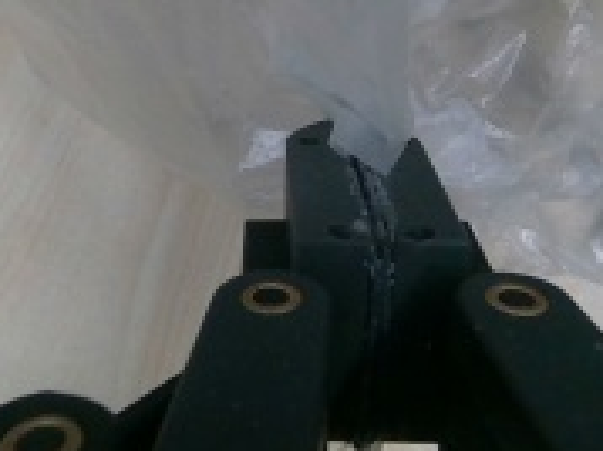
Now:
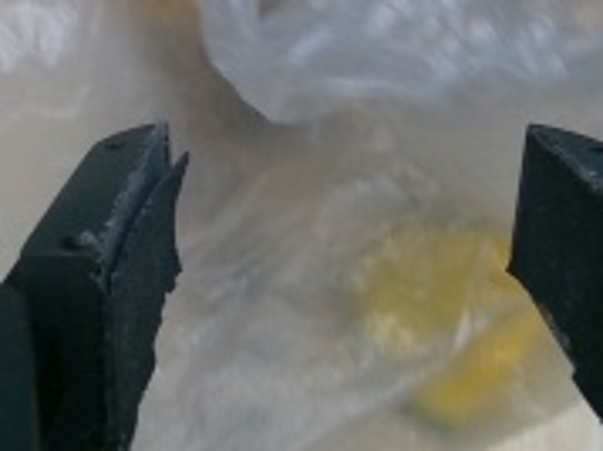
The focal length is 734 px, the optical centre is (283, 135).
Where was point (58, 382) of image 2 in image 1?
on the gripper
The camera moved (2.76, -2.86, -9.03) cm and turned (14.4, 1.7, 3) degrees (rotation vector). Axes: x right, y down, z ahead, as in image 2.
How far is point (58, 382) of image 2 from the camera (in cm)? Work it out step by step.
Same point in image 1: it moves with the camera, so can't triangulate
Estimated depth ≈ 7.5 cm
